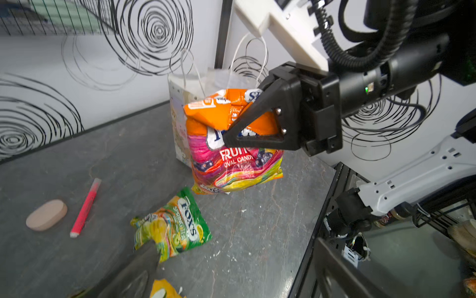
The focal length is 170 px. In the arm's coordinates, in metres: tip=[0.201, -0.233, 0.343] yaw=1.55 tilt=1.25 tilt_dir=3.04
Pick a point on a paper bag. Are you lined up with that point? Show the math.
Paper bag: at (177, 116)
Spot straight below the gripper: below the image
Gap right in the image ≈ -0.104 m
Gap up in the image ≈ 0.293 m
Image right, in the arm's axes = (cos(yaw), sin(yaw)) = (cos(1.55), sin(1.55)) = (0.021, 1.000)
Image up, in the arm's axes = (-sin(yaw), cos(yaw)) = (-1.000, 0.021)
Move = gap right × image right + gap up × image up = -0.104 × (0.021, 1.000) + 0.293 × (-1.000, 0.021) = (-0.295, -0.098) m
New position = tip + move = (0.201, -0.233) + (-0.295, -0.098) = (-0.094, -0.331) m
Distance to move = √((-0.295)² + (-0.098)²) = 0.311 m
Lined up (within 0.02 m)? 0.311 ≥ 0.02, so no
